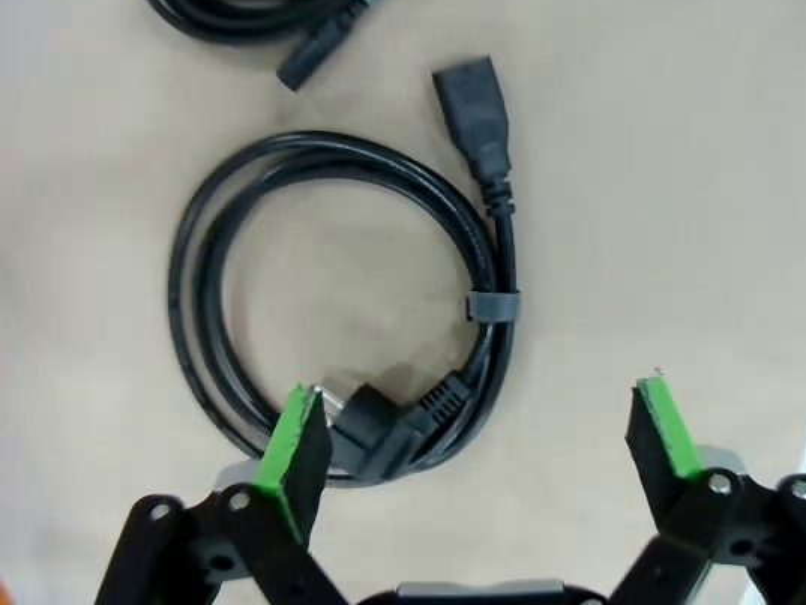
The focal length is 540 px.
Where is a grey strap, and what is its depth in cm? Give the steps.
Position in the image: (485, 305)
Opposite edges: (467, 307), (518, 307)
Size in pixels = 518 - 467 = 51 px
Physical size ≈ 2.0 cm
Distance from the camera = focal length × physical size / size in pixels = 540 × 2.0 / 51 = 21.2 cm
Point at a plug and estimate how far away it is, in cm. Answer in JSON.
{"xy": [378, 436], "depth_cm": 20.5}
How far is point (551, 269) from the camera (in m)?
0.227
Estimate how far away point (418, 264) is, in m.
0.223
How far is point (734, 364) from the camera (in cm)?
24.3
